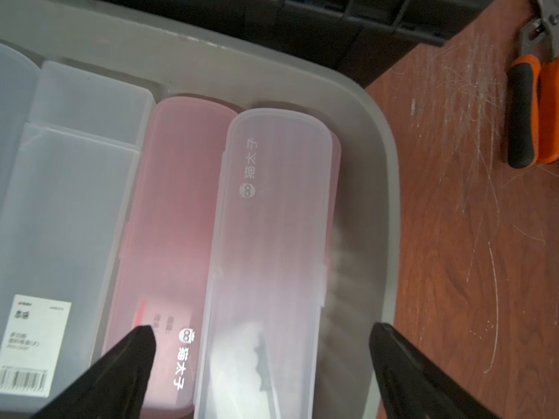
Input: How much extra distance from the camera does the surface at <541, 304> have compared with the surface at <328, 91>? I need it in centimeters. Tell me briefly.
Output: About 10.9 centimeters.
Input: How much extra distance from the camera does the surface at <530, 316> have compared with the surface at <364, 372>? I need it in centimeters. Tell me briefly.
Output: About 11.0 centimeters.
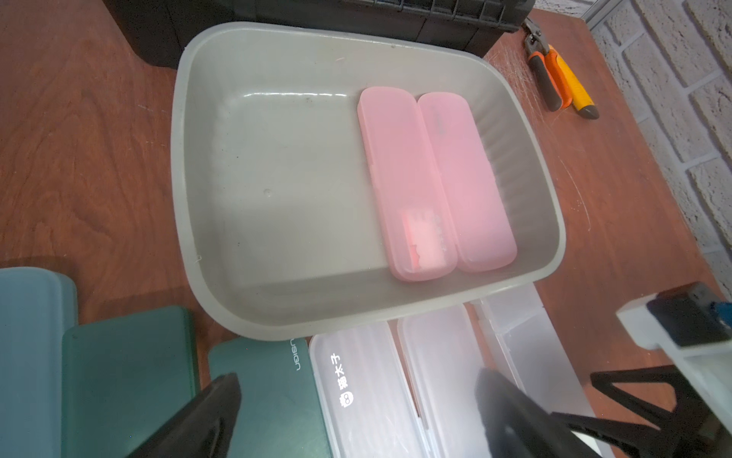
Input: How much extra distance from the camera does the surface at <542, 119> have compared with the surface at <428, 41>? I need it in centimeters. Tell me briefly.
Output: About 13.0 centimeters.
